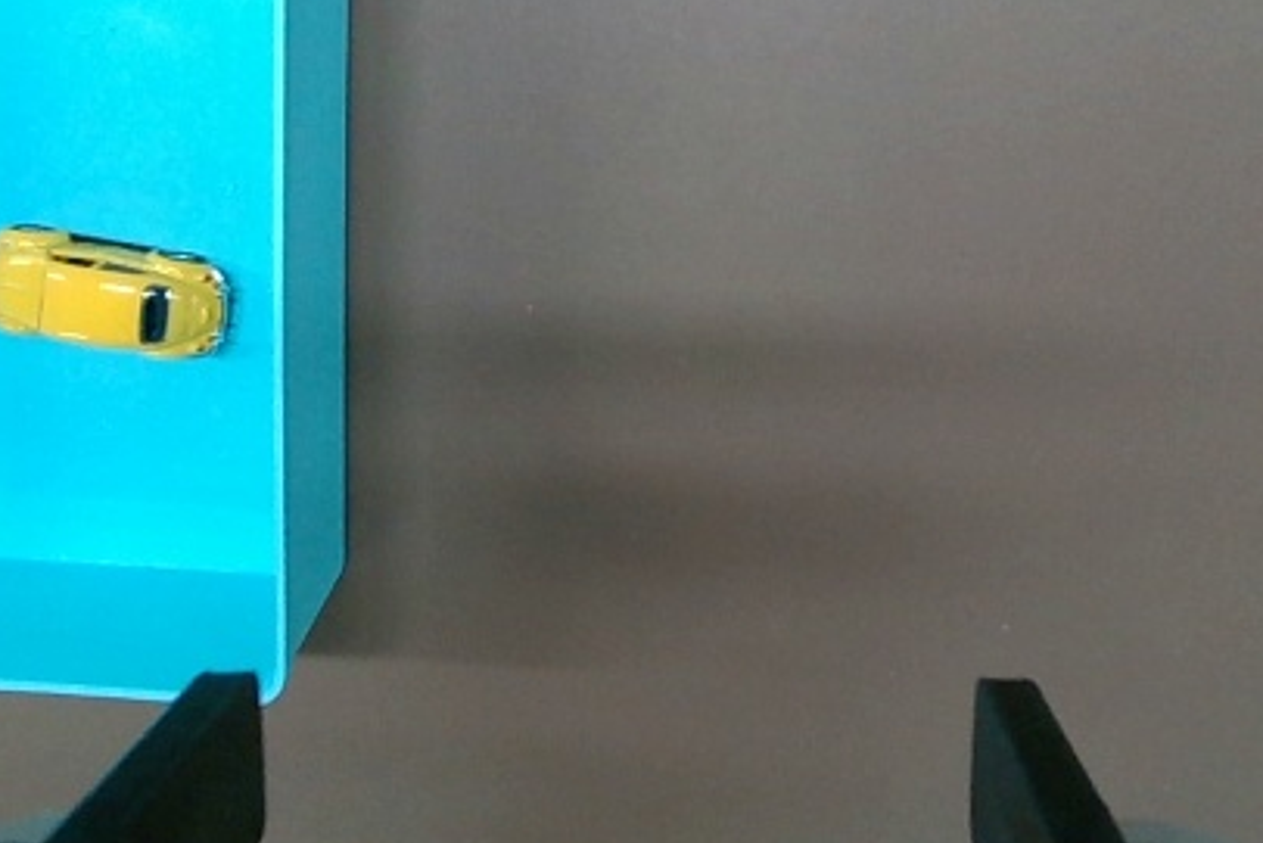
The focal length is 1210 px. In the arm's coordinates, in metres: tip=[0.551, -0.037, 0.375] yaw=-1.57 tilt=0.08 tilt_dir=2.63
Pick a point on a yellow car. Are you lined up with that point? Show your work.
Yellow car: at (113, 293)
Spot straight below the gripper: (713, 245)
Gap right in the picture ≈ -0.256 m
Gap up in the picture ≈ -0.012 m
Picture right, in the arm's axes = (cos(yaw), sin(yaw)) = (cos(-1.57), sin(-1.57)) = (0.001, -1.000)
Picture up, in the arm's axes = (-sin(yaw), cos(yaw)) = (1.000, 0.001)
Move = gap right × picture right + gap up × picture up = -0.256 × (0.001, -1.000) + (-0.012) × (1.000, 0.001) = (-0.012, 0.256) m
New position = tip + move = (0.551, -0.037) + (-0.012, 0.256) = (0.539, 0.219) m
Length of the move = √((-0.012)² + 0.256²) = 0.256 m
Lined up (within 0.02 m)? 0.256 ≥ 0.02, so no
